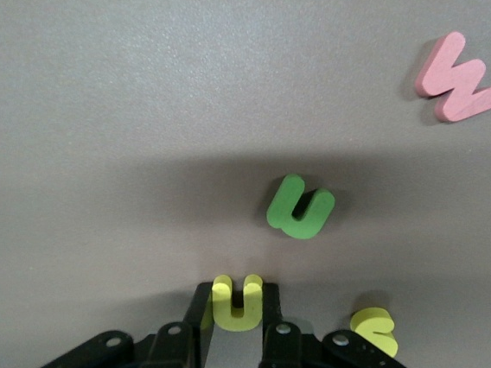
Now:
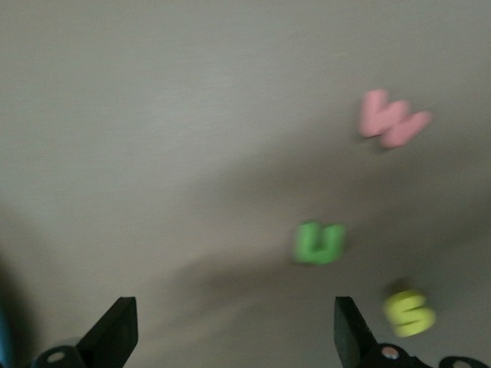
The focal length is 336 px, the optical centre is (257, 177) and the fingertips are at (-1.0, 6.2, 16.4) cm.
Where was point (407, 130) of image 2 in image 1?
[468, 104]
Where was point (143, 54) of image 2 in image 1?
out of view
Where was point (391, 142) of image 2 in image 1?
[442, 113]
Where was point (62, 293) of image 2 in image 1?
out of view
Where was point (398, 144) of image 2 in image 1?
[450, 119]
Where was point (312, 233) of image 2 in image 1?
[299, 192]
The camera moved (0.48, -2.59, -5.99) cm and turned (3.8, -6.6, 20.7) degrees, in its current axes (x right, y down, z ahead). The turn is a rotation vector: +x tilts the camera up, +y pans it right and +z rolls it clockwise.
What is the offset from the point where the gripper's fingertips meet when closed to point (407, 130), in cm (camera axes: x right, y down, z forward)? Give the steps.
In image 1: (468, 104)
Lens distortion: small
Without the rotation = (468, 104) rotated by (-3.8, 6.6, -20.7) degrees = (481, 41)
Shift in y = 41 − 130 = -89 px
Pixels from centre = 41 − 177 = -136 px
Depth = (focal length × move down − pixels from centre × move ahead) / shift = (336 × (-2.59) − (-136) × (-5.99)) / (-89) = (-870.24 − 814.64) / (-89) = -1684.88 / (-89) = 18.9 cm
Right of the camera = (x − centre x) × depth / focal length = (407 − 257) × 18.9 / 336 = 8.4 cm
Down from the camera = (y − centre y) × depth / focal length = (130 − 177) × 18.9 / 336 = -2.6 cm
From the fingertips = (right, down, depth) − fingertips = (8.4, -2.6, 18.9) − (-1.0, 6.2, 16.4) = (9.4, -8.8, 2.5) cm
Would closing now pinch that exact spot? no
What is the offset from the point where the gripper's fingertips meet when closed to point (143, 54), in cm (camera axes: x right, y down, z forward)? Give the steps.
In image 1: out of view, so can't triangulate
Depth ≈ 19.4 cm
Right of the camera = (x − centre x) × depth / focal length = (143 − 257) × 19.4 / 336 = -6.6 cm
Down from the camera = (y − centre y) × depth / focal length = (54 − 177) × 19.4 / 336 = -7.1 cm
From the fingertips = (right, down, depth) − fingertips = (-6.6, -7.1, 19.4) − (-1.0, 6.2, 16.4) = (-5.6, -13.3, 3.0) cm
Would closing now pinch that exact spot? no
